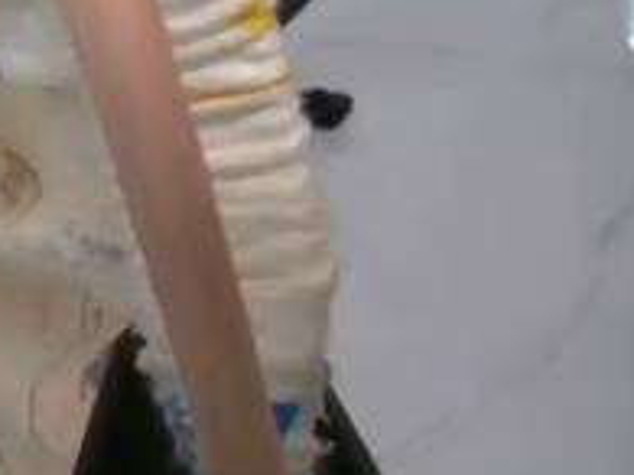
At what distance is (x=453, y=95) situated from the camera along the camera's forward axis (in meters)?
1.436

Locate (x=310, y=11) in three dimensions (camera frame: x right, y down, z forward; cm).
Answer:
(-1.6, -27.4, 135.8)

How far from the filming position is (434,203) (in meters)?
1.372

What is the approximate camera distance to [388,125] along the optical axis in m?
1.370

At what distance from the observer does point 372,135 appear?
1.354 meters

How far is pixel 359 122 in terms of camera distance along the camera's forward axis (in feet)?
4.428

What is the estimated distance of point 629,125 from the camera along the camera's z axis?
1573mm

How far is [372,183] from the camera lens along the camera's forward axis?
4.377ft

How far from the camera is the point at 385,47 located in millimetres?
1401

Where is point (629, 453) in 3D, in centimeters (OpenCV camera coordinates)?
(39.1, 28.1, 141.9)

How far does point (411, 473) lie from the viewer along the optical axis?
49.22 inches
